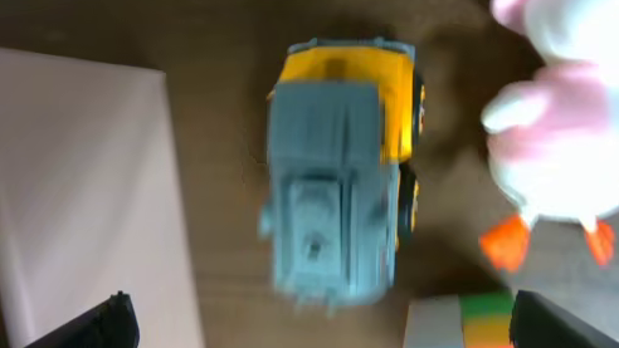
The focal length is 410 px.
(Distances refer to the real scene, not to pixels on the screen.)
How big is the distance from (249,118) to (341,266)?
110mm

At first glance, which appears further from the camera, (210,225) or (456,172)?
(210,225)

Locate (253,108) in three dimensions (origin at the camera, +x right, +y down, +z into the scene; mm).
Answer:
(-30, -36, 222)

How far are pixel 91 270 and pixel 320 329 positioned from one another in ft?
0.405

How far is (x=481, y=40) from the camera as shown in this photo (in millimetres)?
184

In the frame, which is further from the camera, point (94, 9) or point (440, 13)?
point (94, 9)

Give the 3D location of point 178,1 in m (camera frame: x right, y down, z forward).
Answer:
(-0.073, -0.097, 0.227)

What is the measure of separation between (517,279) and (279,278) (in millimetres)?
118

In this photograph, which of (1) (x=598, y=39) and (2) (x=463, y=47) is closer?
(1) (x=598, y=39)

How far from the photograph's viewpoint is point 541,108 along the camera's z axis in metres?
0.141

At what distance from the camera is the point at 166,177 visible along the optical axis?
8.95 inches

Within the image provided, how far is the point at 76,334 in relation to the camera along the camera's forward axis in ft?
0.238

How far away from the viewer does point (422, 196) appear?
0.202 metres

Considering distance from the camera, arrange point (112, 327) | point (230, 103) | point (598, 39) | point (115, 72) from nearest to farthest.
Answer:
point (112, 327) < point (598, 39) < point (115, 72) < point (230, 103)

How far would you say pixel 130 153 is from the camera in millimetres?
191

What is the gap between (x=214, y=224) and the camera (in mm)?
239

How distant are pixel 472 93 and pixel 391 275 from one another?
0.307 feet

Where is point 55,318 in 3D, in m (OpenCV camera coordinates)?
(-0.091, 0.052, 0.147)

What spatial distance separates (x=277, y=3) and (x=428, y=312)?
6.75 inches

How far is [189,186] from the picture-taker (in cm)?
24.0

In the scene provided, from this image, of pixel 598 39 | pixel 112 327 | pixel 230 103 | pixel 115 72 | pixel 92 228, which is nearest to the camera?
pixel 112 327

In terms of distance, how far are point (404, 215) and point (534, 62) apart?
3.53 inches

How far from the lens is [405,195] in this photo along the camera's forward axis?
7.02 inches
